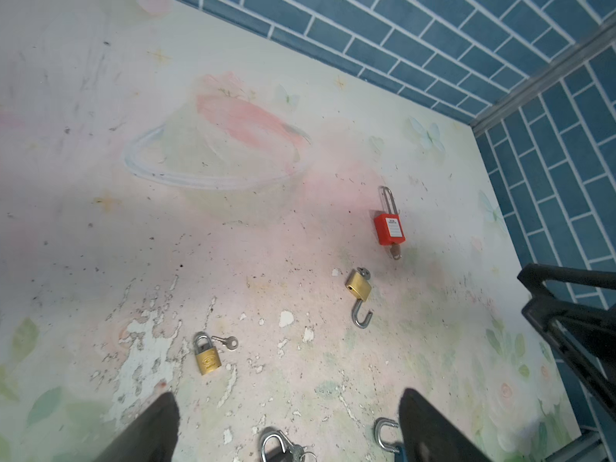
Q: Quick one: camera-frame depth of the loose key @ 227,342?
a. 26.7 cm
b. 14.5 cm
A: a
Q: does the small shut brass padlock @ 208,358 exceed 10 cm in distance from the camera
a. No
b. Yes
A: b
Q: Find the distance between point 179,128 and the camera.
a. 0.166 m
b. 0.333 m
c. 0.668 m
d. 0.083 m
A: b
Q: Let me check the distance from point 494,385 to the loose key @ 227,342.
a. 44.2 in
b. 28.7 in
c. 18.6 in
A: c
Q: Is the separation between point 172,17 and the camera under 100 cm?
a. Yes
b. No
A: a
